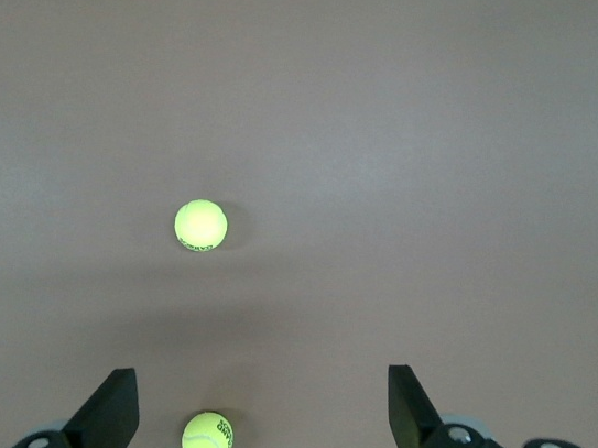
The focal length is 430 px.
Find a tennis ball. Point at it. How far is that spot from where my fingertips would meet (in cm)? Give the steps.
Where the fingertips would meet: pixel (263, 373), depth: about 16.4 cm
Tennis ball: pixel (206, 441), depth: about 54.0 cm
Forward = object depth - fingertip depth = 54.0 - 16.4 = 37.6 cm
Right of the fingertips: about -9.7 cm
Down from the fingertips: about 22.6 cm
Total distance = sqrt(forward^2 + right^2 + down^2) = sqrt(37.6^2 + (-9.7)^2 + 22.6^2) = 44.9 cm
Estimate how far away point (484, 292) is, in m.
0.601
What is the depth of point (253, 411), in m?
0.601
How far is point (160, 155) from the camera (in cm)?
58.9
